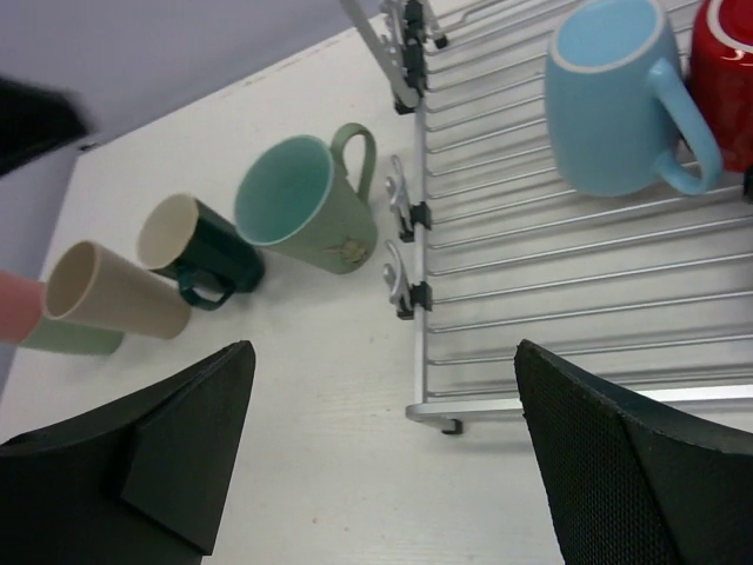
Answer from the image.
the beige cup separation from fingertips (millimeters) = 407
